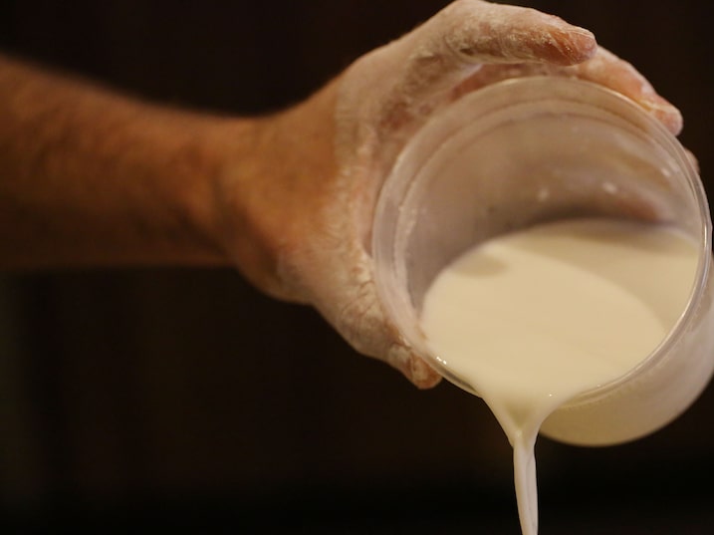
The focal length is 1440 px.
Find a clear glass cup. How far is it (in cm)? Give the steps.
Pixel: (549, 183)
Endpoints: (432, 118), (710, 375)
Size in the image = sqrt((710 - 432)^2 + (375 - 118)^2) = 379 px
Actual size ≈ 12.8 cm
Distance from the camera = focal length * actual size / size in the image = 1440 * 12.8 / 379 = 48.6 cm
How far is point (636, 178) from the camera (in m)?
0.49
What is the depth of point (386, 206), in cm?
47.9
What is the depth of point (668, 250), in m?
0.49
